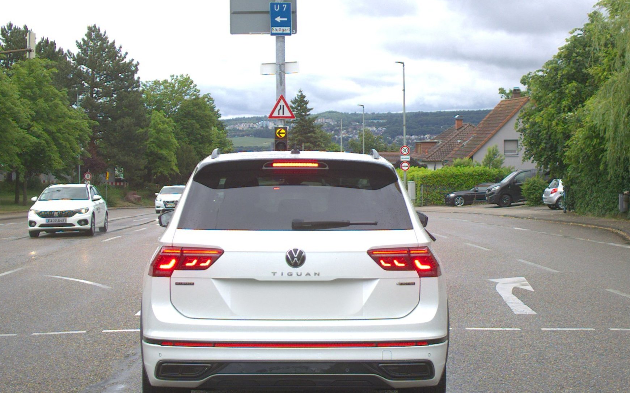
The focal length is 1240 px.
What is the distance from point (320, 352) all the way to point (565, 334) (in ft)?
19.6

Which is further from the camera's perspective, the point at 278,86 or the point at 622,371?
the point at 278,86

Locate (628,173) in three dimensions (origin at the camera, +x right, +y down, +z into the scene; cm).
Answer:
(1073, -78, 4234)

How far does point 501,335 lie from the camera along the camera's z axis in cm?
1185

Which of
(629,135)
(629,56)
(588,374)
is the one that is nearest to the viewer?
(588,374)

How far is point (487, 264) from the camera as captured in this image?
70.2 feet

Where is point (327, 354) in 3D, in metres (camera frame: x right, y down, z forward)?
(0.07, 0.84, 6.63)

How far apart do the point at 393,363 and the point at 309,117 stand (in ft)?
99.1

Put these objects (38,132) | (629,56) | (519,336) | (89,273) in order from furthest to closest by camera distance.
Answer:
1. (38,132)
2. (629,56)
3. (89,273)
4. (519,336)

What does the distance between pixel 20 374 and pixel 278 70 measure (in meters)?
27.9

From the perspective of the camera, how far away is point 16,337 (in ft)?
39.8

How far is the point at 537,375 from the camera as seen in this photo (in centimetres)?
948

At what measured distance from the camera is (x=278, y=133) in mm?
36634

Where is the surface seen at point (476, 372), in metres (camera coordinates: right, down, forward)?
(1.24, 1.35, 9.53)

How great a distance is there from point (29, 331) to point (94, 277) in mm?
6662

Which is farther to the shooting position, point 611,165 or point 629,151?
point 611,165

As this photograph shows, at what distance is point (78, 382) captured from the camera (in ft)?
30.3

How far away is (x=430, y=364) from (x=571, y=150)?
42.6 m

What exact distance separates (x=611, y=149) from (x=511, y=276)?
2478cm

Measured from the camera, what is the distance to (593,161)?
43.6m

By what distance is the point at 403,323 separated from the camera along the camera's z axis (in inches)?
268

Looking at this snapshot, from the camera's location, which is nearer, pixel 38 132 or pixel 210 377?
pixel 210 377

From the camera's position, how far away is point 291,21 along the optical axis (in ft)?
121
